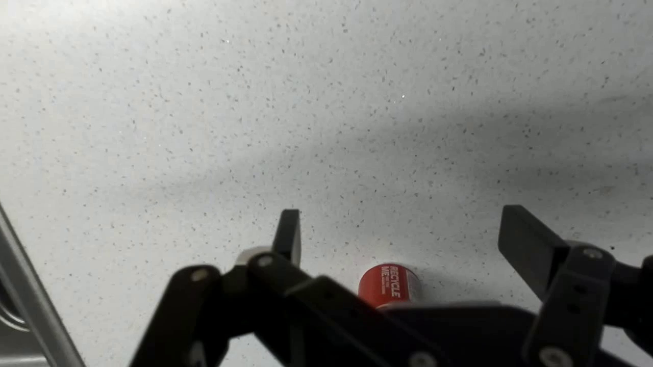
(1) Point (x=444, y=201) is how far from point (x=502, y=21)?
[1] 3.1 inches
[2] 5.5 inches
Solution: [2]
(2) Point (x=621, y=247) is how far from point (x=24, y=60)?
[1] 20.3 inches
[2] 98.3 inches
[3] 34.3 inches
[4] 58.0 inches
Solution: [1]
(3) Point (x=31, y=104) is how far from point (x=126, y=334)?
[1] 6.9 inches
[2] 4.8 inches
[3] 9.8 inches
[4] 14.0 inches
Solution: [3]
